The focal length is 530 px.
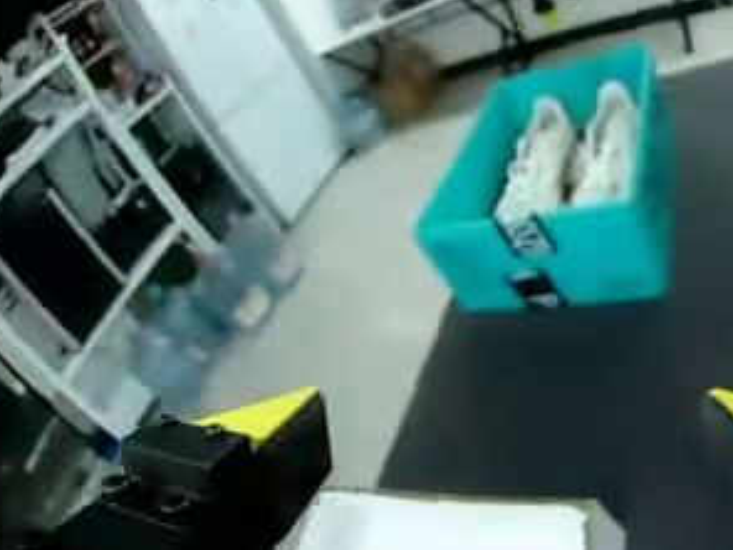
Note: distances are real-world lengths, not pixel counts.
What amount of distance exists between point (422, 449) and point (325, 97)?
326.6cm

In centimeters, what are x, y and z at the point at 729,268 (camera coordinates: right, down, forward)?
(42.0, 0.4, 50.8)

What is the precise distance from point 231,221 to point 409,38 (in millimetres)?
1977

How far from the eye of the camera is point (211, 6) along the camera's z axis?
9.308 ft

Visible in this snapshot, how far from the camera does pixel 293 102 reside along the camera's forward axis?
3342 mm

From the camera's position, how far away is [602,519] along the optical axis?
1.196 feet

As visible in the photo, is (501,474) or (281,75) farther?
(281,75)

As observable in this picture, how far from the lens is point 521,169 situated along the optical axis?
29.03 inches

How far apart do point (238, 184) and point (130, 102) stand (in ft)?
2.742

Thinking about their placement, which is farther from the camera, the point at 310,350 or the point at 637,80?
the point at 310,350

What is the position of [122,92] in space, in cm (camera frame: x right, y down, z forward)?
(-146.2, -94.3, 265.4)

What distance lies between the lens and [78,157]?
271.8 cm

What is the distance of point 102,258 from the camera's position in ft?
8.053

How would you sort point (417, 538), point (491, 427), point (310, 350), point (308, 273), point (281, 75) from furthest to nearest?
1. point (281, 75)
2. point (308, 273)
3. point (310, 350)
4. point (491, 427)
5. point (417, 538)

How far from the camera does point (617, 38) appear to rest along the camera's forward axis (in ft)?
9.079

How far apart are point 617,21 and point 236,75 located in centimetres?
243.1

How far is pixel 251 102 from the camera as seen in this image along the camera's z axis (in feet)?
10.124

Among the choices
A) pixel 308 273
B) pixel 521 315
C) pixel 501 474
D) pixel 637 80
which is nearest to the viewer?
pixel 501 474

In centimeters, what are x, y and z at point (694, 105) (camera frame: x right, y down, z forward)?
(56.3, -29.2, 74.4)

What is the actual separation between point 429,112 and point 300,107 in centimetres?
89.2

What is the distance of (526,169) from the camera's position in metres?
0.732

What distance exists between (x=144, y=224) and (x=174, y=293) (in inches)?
18.31

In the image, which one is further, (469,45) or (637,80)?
(469,45)
